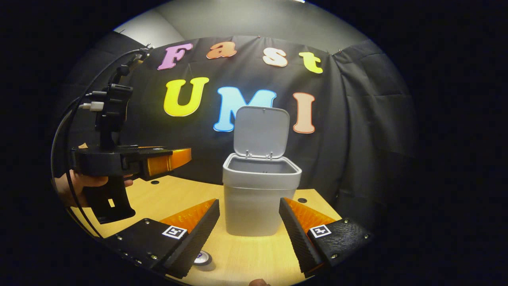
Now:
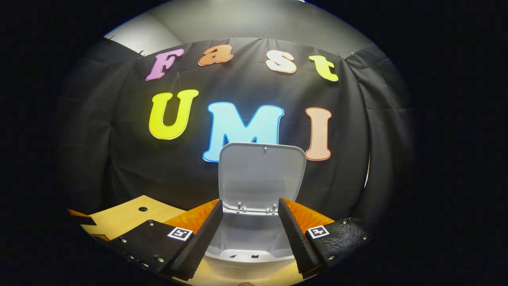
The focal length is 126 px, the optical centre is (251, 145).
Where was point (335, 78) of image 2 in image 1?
[320, 71]
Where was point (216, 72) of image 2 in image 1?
[222, 64]
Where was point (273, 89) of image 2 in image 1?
[268, 78]
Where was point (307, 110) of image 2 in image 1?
[294, 94]
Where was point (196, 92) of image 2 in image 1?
[207, 79]
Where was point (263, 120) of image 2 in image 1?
[260, 100]
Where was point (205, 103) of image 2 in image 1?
[214, 88]
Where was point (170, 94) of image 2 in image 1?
[184, 81]
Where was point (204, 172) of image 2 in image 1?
[214, 141]
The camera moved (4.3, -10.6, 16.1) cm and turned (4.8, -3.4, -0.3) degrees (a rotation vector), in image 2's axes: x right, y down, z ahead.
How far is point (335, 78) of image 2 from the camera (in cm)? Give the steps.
Same point in image 1: (320, 71)
Lens distortion: too large to triangulate
Depth ≈ 57.1 cm
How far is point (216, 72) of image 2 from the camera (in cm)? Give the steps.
Same point in image 1: (222, 64)
Lens distortion: too large to triangulate
Depth ≈ 55.0 cm
